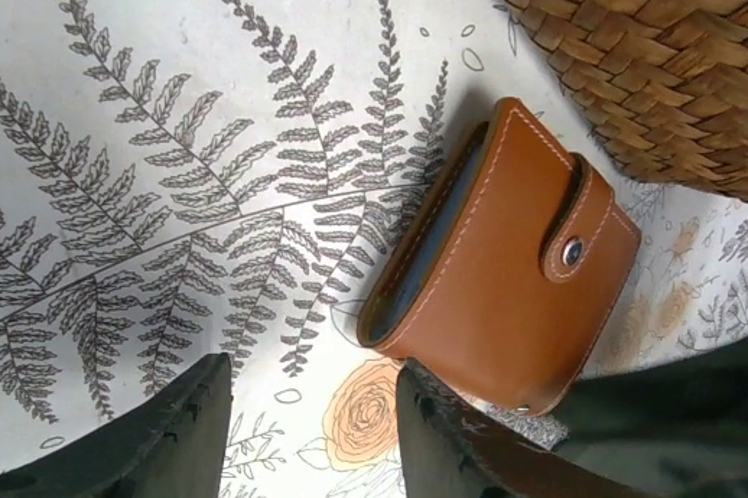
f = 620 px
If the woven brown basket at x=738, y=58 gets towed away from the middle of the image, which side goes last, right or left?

left

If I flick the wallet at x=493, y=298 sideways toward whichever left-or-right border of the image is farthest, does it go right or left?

left

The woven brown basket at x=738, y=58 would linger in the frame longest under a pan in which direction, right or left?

right

